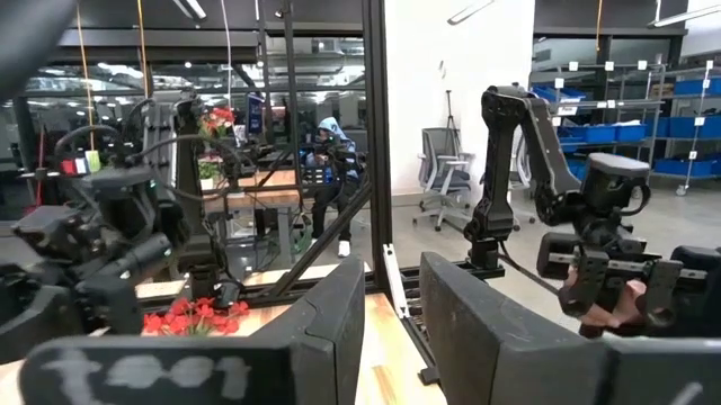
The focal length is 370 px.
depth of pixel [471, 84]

4.594 metres

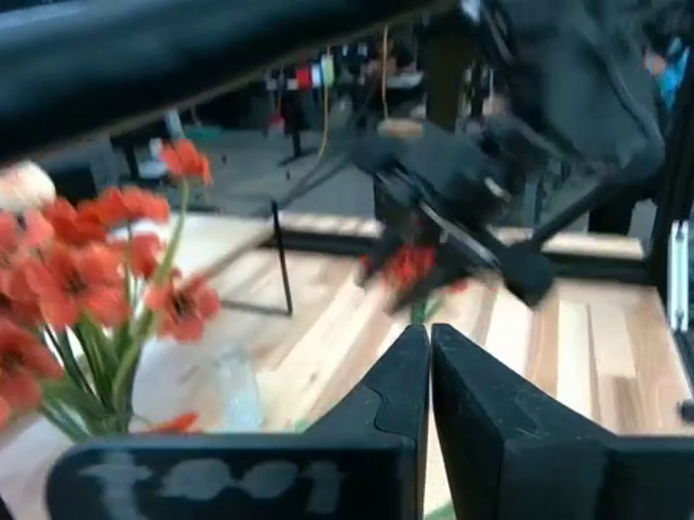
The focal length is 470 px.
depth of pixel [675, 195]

0.605 metres

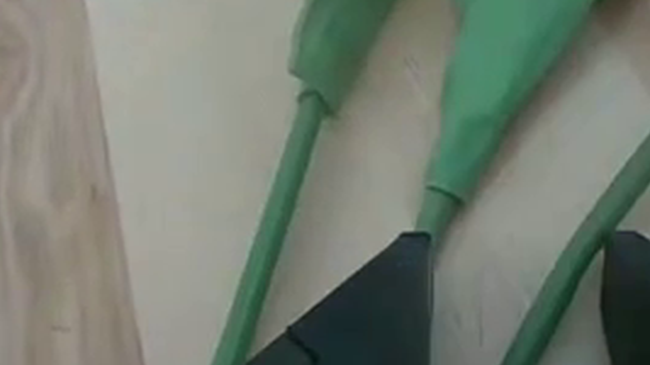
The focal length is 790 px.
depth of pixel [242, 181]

0.130 metres

